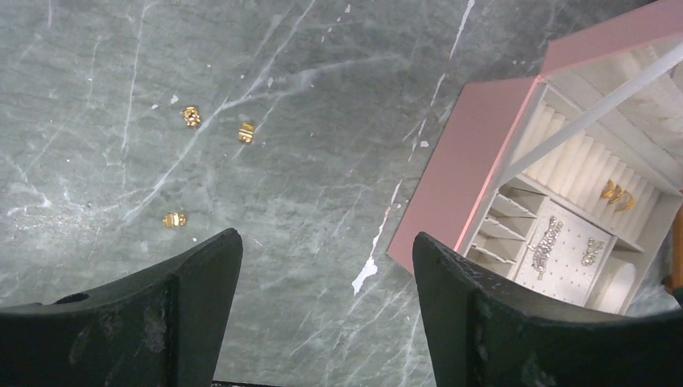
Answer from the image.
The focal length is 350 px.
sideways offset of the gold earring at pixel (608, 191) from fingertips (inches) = right: 10
